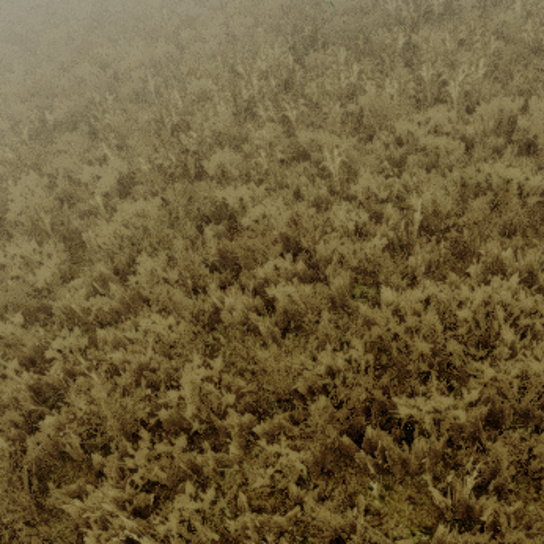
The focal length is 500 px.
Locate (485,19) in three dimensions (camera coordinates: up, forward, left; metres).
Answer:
(4.36, 8.71, -3.71)

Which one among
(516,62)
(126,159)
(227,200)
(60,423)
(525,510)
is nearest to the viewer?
(525,510)

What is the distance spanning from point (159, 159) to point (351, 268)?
11.5 feet

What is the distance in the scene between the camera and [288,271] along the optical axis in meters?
5.25

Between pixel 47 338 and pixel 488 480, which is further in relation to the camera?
pixel 47 338

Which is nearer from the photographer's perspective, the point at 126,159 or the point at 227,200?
the point at 227,200

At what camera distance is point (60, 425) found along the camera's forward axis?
4.56 metres

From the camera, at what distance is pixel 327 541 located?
3398mm

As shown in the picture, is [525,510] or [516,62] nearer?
[525,510]

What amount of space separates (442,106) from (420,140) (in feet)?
2.15

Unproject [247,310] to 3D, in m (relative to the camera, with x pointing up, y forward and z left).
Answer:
(-0.40, 5.08, 0.23)

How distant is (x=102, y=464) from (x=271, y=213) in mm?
3107

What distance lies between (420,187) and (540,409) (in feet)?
8.15

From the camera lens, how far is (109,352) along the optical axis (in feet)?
16.6

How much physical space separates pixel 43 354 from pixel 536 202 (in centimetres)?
563

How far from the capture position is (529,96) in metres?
6.81

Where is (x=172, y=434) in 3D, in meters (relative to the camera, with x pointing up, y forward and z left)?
(-1.43, 4.41, 0.87)

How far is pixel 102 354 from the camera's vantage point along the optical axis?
5059 millimetres

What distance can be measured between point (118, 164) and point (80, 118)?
8.90 ft

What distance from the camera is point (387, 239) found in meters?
5.45

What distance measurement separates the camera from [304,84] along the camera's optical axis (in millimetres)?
8663

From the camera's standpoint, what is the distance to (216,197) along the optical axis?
6.60 metres

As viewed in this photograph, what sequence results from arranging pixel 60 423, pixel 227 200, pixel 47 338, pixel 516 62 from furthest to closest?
1. pixel 516 62
2. pixel 227 200
3. pixel 47 338
4. pixel 60 423
